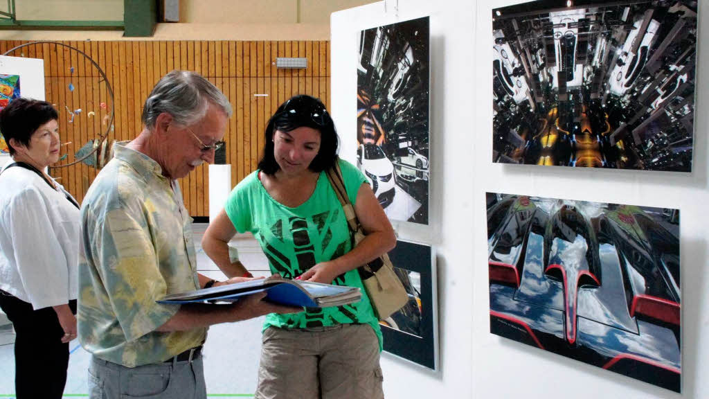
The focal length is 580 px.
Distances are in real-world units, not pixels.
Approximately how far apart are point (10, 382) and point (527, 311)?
338 cm

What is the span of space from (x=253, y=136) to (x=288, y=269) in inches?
383

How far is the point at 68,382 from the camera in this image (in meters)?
3.80

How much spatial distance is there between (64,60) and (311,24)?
4917 mm

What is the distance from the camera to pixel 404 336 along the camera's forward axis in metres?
2.88

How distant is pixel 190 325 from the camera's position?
128 cm

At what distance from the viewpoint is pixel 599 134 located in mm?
2004

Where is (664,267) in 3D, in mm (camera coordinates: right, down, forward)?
(995, 219, 1856)

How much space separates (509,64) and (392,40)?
2.23 feet

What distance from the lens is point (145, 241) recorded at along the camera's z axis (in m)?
1.22

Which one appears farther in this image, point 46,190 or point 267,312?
point 46,190

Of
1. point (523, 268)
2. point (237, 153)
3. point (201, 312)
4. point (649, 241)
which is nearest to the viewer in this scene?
point (201, 312)

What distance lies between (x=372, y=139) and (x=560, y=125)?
3.47 feet

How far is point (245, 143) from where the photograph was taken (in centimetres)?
1143

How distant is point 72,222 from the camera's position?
101 inches

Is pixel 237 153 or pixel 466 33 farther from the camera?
pixel 237 153

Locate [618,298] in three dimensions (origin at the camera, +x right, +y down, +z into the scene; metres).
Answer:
(0.91, 0.34, 1.98)

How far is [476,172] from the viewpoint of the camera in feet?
8.18

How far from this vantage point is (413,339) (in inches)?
111

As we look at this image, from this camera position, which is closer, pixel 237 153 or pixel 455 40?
pixel 455 40

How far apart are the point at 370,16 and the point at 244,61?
28.7 ft

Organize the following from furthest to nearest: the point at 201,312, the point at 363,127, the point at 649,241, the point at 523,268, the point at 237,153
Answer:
the point at 237,153 → the point at 363,127 → the point at 523,268 → the point at 649,241 → the point at 201,312

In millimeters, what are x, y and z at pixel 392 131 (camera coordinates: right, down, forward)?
(188, -334, 2828)
